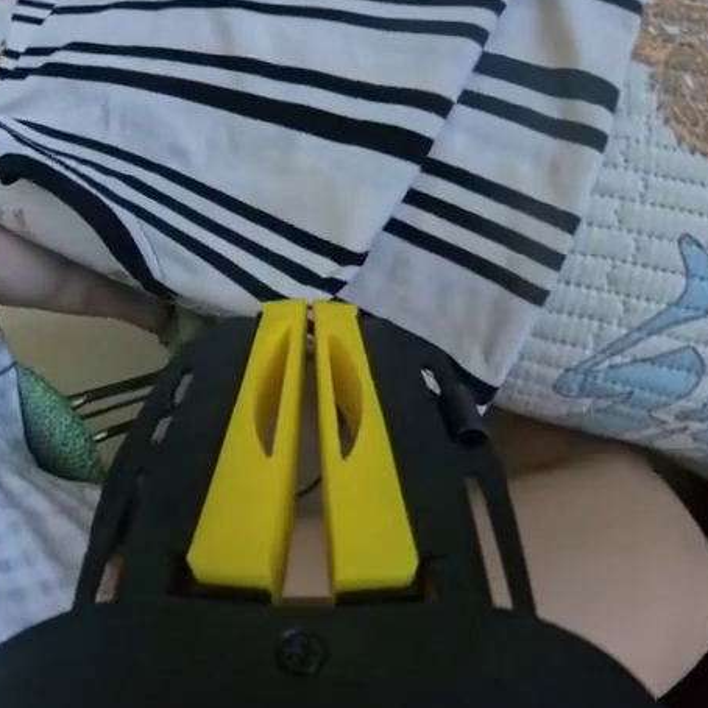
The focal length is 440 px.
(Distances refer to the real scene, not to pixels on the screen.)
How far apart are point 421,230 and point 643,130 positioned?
0.371 ft

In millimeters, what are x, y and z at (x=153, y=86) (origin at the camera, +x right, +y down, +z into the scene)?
(-131, -177, 237)

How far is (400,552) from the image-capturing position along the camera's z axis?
2.55 inches

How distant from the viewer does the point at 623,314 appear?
175 mm

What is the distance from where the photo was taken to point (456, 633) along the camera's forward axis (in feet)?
0.17

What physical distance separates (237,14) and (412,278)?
0.19 meters

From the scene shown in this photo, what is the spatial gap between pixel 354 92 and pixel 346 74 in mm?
13

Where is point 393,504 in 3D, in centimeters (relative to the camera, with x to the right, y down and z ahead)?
(0.7, 2.5, 7.1)

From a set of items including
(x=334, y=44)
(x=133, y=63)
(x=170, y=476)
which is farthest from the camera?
(x=133, y=63)

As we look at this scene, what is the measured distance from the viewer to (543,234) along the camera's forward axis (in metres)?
0.17

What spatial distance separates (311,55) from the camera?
19.9cm

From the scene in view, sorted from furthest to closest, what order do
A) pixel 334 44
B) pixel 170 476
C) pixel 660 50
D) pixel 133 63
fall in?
pixel 133 63 → pixel 334 44 → pixel 660 50 → pixel 170 476

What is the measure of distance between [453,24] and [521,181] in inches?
3.24

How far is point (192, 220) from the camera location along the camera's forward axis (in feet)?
0.79

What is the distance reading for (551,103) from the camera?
16.4 centimetres

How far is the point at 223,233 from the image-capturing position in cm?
23.5

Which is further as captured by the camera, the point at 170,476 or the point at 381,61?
the point at 381,61

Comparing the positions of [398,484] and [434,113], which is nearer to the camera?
[398,484]

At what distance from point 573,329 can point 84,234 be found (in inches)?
13.80

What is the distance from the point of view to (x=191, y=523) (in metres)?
0.07

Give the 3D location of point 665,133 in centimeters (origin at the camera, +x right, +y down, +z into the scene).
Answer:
(14.0, -9.2, 15.1)

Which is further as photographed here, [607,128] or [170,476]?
[607,128]

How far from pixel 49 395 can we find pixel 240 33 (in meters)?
0.33
